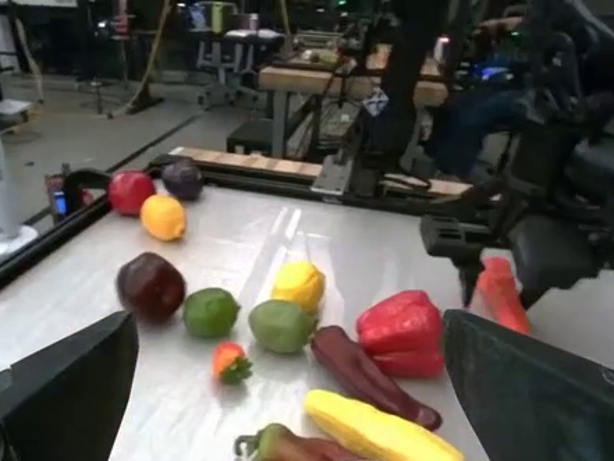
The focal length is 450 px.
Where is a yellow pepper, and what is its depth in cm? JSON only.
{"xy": [383, 435], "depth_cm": 31.2}
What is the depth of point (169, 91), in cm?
516.9
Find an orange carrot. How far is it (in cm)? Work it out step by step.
Position in the image: (499, 290)
Edges: (484, 303), (518, 292)
Apparent size = sqrt((518 - 484)^2 + (303 - 292)^2) = 36 px
True size ≈ 3.5 cm
Depth = focal length * true size / apparent size = 450 * 3.5 / 36 = 43.8 cm
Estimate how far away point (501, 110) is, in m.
2.005
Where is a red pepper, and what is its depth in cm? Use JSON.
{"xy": [401, 332], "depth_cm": 37.8}
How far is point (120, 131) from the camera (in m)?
3.880
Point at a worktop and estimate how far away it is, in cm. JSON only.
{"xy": [216, 265], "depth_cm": 55.3}
